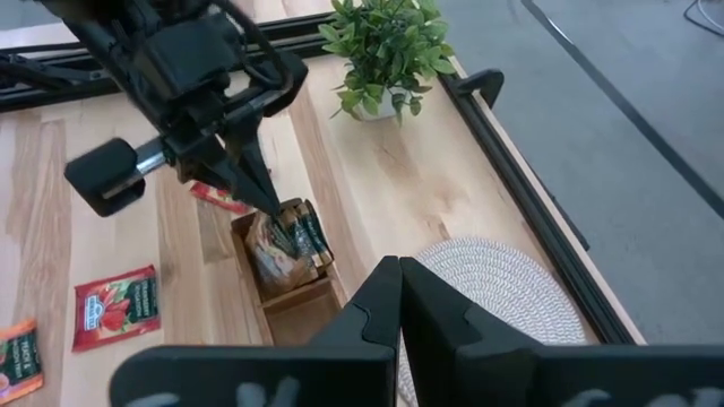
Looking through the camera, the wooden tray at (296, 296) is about 33 centimeters away.
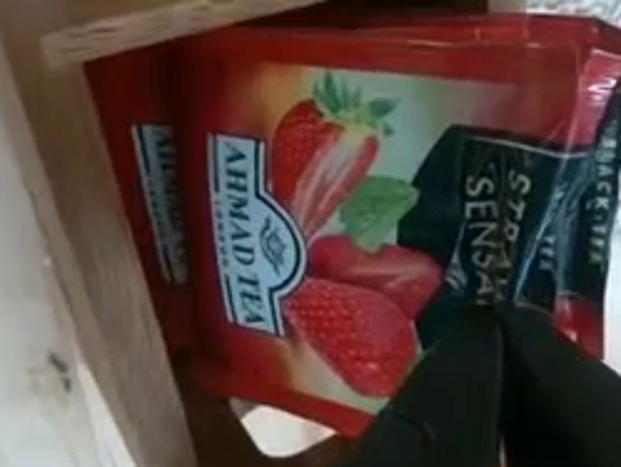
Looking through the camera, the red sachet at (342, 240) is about 12 centimeters away.
